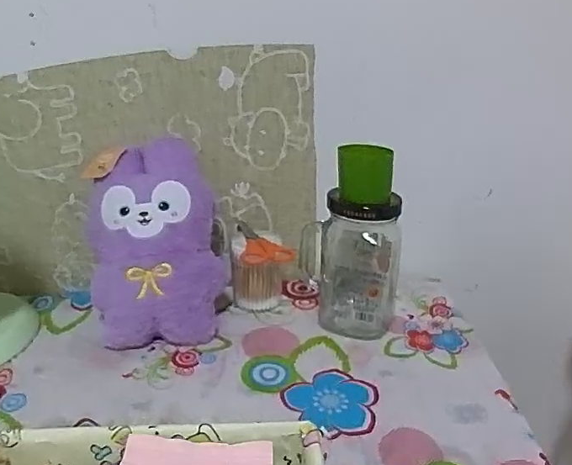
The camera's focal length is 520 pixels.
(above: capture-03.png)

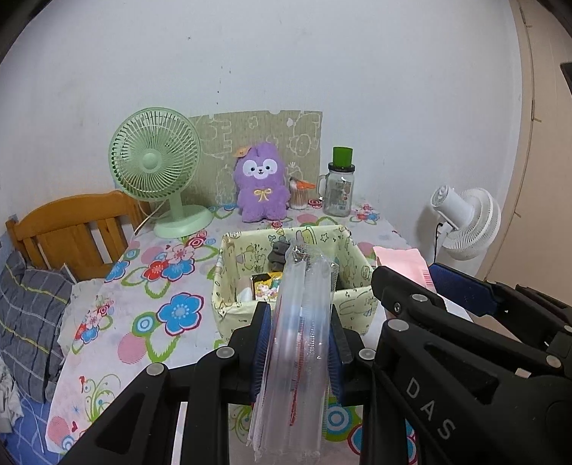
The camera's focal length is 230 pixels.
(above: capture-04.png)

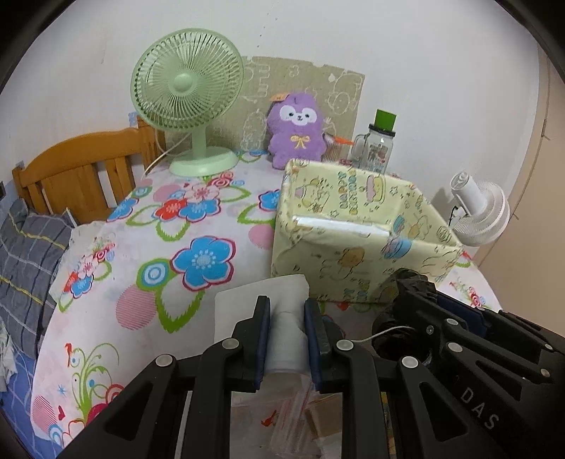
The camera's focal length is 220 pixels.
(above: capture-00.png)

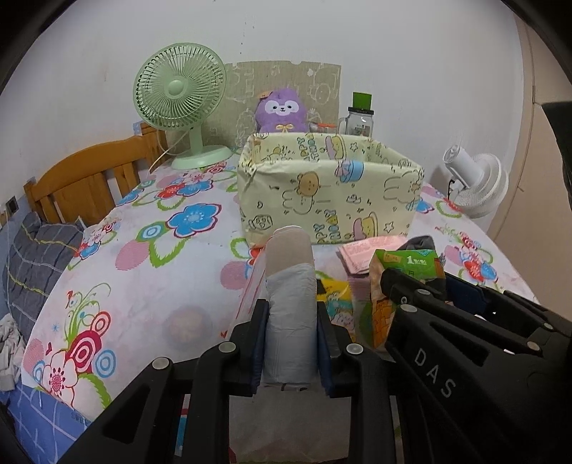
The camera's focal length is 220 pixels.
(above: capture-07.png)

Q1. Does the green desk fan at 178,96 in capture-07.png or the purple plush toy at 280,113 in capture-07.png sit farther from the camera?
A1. The purple plush toy.

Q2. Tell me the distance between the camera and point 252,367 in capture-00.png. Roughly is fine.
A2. ~3 in.

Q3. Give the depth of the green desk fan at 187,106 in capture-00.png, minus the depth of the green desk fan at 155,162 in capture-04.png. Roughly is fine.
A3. -4 in.

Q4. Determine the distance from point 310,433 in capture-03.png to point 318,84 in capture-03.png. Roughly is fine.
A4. ~16 in.

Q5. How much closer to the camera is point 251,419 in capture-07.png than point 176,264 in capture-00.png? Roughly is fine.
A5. 5 in.

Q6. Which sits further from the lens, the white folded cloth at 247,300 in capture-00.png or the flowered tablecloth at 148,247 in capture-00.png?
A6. The flowered tablecloth.

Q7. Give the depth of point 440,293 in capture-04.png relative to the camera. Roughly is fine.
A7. ~5 in.

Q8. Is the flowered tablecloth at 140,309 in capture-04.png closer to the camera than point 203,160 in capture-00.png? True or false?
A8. True.

